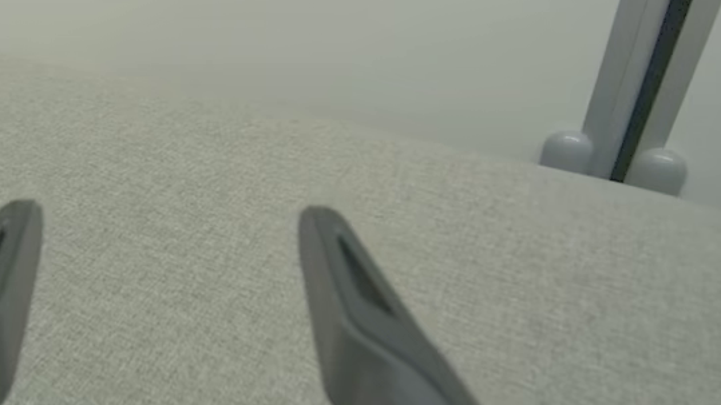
distance camera the spot at pixel (381, 110)
=> Estimated at 0.693 m.
Need the farther of the spot at pixel (479, 138) and the spot at pixel (506, 273) from the camera.
=> My answer is the spot at pixel (479, 138).
If I drew a straight line from the spot at pixel (506, 273) to the spot at pixel (479, 138), how long would it be?
=> Somewhere around 0.401 m.
How far from the spot at pixel (286, 330) is the spot at pixel (55, 118)?
=> About 0.232 m.
Tell me how far into the scene the spot at pixel (181, 213) sits, measured from the camera.
=> Approximately 0.297 m.
How far apart, point to point, are the spot at pixel (181, 213) and the spot at pixel (381, 110)?
=> Approximately 0.420 m.
Check which of the spot at pixel (286, 330) and the spot at pixel (55, 118) is farther from the camera.
=> The spot at pixel (55, 118) is the farther one.
distance camera the spot at pixel (579, 308)
=> Looks like 0.276 m.
